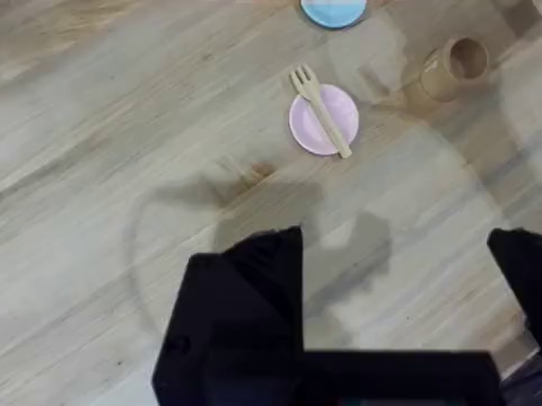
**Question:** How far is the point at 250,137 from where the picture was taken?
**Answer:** 459 millimetres

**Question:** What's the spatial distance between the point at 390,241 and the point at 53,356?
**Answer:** 375 millimetres

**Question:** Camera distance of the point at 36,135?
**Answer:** 443 millimetres

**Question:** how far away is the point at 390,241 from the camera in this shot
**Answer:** 466 millimetres

